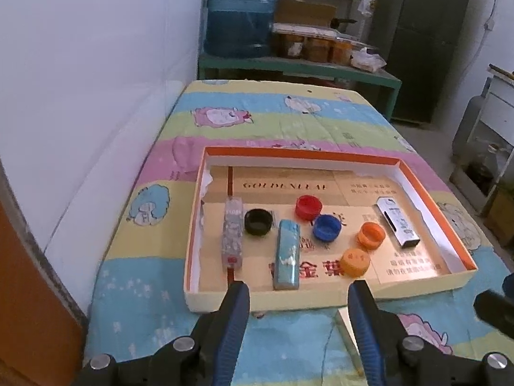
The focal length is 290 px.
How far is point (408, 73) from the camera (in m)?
1.926
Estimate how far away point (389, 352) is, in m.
0.075
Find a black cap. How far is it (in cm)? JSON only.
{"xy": [257, 221], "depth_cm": 31.0}
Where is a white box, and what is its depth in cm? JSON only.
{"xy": [400, 222], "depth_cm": 34.2}
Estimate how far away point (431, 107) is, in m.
2.165
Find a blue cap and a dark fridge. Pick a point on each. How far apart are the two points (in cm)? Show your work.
Blue cap: at (326, 226), depth ≈ 32.3 cm
Dark fridge: at (422, 34), depth ≈ 171.1 cm
Difference across the image ≈ 159.2 cm
Depth difference = 171.1 - 32.3 = 138.8 cm
Distance = sqrt(difference across the image^2 + depth difference^2) = sqrt(159.2^2 + 138.8^2) = 211.2 cm
